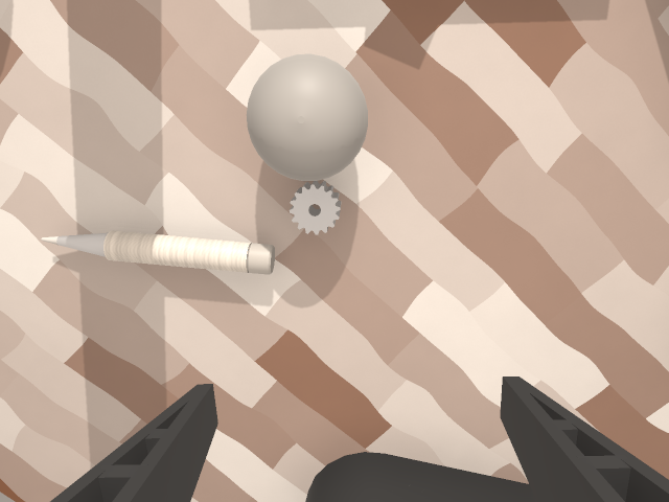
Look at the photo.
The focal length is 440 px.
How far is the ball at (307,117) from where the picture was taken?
Measured from the camera, the ball at (307,117) is 18.0 centimetres away.

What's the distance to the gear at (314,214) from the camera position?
The estimated depth of the gear at (314,214) from the camera is 23.3 centimetres.

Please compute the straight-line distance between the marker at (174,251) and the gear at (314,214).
In the real scene, the marker at (174,251) and the gear at (314,214) are separated by 8.0 centimetres, point to point.

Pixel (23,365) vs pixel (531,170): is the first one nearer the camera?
No.

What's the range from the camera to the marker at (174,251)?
Judging by eye, the marker at (174,251) is 24.1 centimetres from the camera.

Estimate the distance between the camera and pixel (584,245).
In this image, the depth of pixel (584,245) is roughly 24.8 centimetres.

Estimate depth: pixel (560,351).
In camera coordinates, pixel (560,351) has a depth of 26.8 centimetres.

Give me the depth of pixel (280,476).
Seen from the camera, pixel (280,476) lies at a depth of 30.2 centimetres.

